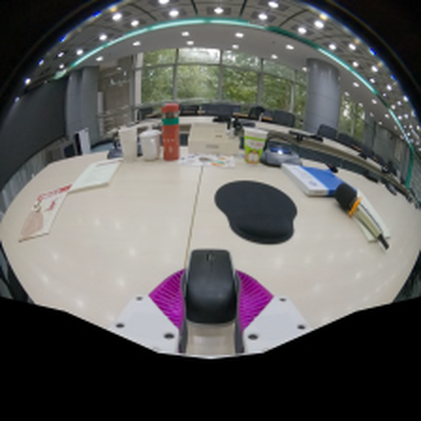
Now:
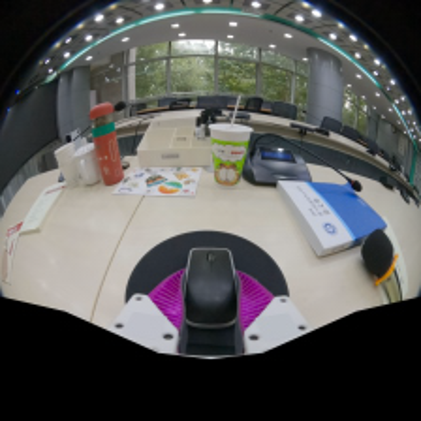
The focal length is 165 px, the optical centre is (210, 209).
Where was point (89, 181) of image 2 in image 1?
[151, 157]
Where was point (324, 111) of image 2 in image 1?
[320, 120]
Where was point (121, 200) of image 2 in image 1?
[186, 167]
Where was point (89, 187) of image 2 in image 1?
[149, 161]
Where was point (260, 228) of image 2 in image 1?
[275, 182]
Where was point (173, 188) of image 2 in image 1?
[220, 164]
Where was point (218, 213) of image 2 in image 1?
[252, 175]
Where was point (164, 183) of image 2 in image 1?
[212, 161]
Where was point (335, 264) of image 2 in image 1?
[319, 200]
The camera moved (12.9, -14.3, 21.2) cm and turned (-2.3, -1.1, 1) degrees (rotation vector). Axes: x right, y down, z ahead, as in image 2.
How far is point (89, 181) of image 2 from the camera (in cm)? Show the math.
In image 1: (151, 157)
Lens distortion: too large to triangulate
Estimated depth ≈ 37.1 cm
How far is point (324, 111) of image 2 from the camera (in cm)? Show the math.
In image 1: (320, 120)
Lens distortion: too large to triangulate
Estimated depth ≈ 251.5 cm
